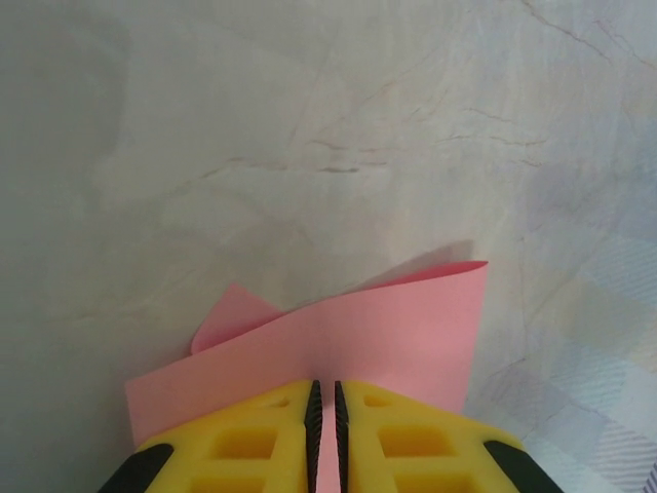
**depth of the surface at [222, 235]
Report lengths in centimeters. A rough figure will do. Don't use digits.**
seven centimetres

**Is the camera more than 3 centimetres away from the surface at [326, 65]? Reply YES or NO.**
YES

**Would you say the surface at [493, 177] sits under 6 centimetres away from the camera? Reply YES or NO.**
NO

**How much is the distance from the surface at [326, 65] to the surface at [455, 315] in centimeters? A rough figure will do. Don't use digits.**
eight centimetres

